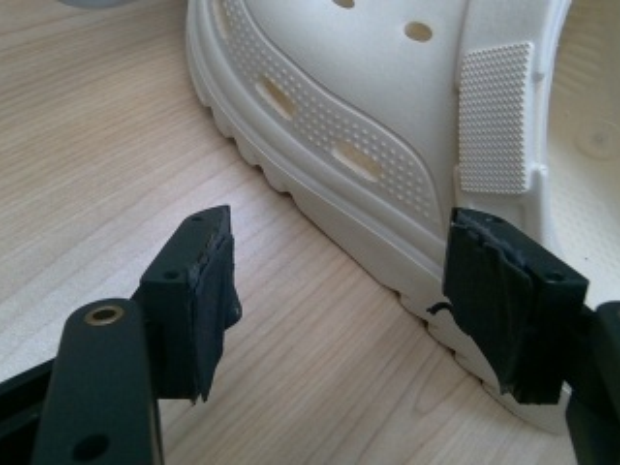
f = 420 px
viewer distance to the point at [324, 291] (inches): 6.4
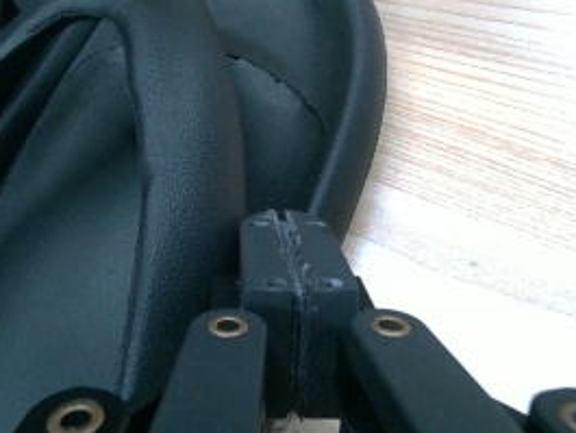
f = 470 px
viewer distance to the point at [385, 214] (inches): 5.7
